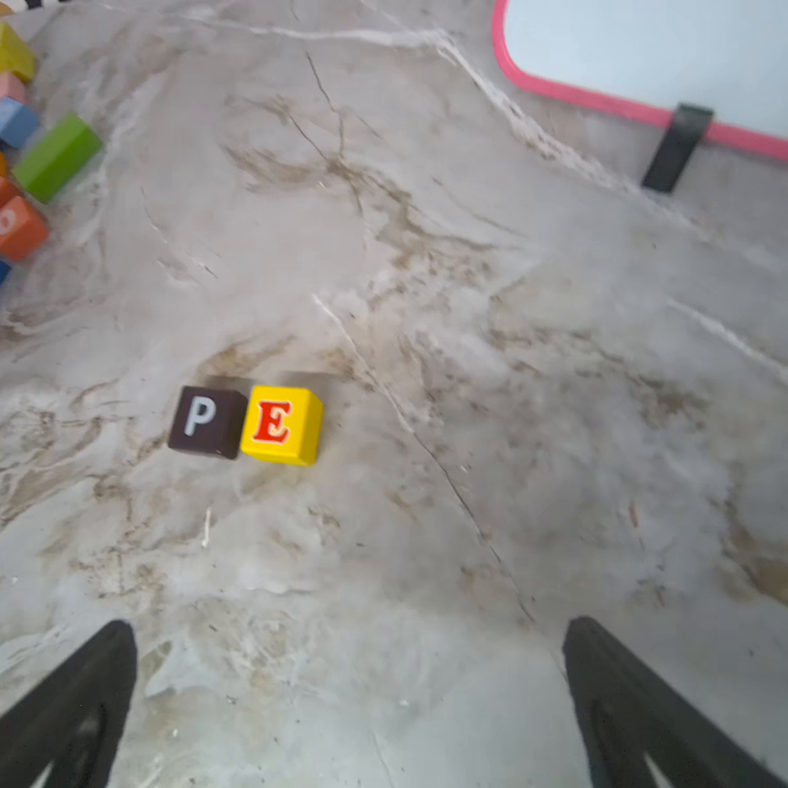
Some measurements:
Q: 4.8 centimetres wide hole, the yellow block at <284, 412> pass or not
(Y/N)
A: Y
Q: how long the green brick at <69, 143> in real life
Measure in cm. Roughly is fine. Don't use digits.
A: Six centimetres
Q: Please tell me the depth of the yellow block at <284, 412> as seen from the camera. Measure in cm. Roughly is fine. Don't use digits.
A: Nineteen centimetres
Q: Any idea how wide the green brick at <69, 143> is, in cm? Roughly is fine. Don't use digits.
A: Three centimetres
